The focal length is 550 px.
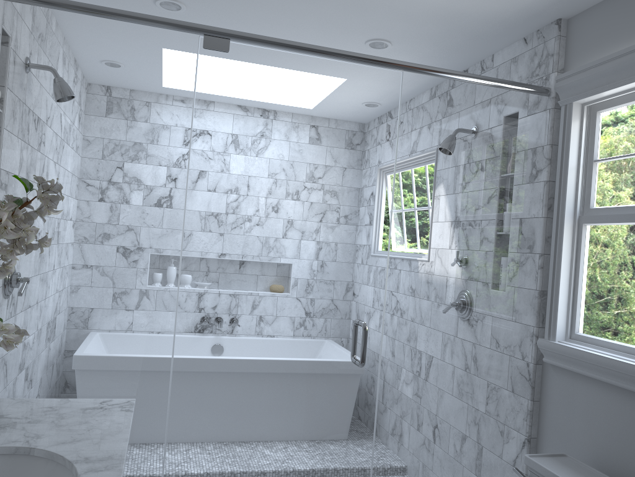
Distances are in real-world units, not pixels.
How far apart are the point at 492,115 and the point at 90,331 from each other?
502cm

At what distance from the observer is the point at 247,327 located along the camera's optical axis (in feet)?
19.5

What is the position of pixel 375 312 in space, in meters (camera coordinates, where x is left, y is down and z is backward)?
(-0.63, 0.81, -6.01)

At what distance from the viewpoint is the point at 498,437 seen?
15.4ft

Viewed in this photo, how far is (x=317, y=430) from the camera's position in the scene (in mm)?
5104

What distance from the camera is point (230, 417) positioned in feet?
16.1

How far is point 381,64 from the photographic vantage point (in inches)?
88.3

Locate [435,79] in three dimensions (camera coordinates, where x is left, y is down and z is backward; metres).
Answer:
(-1.46, -1.96, -6.80)

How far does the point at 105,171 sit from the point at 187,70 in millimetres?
1676

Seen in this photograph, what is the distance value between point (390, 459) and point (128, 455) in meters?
2.30

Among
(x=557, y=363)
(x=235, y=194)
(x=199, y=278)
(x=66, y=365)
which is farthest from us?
(x=235, y=194)

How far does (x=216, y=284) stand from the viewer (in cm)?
618

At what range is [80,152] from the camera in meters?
6.52

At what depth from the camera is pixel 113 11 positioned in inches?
77.2

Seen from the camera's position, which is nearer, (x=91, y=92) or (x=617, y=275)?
(x=91, y=92)

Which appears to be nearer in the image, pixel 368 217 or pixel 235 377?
pixel 235 377

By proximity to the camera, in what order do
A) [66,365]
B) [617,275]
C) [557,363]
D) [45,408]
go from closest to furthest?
[45,408] → [557,363] → [66,365] → [617,275]

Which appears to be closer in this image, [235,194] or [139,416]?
[139,416]

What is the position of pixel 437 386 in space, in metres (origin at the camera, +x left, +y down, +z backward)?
(-1.10, 1.36, -5.06)

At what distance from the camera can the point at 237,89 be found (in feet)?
23.1

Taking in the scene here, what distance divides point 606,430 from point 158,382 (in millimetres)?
3843

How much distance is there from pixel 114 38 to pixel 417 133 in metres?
3.70

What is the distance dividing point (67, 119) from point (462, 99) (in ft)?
14.9
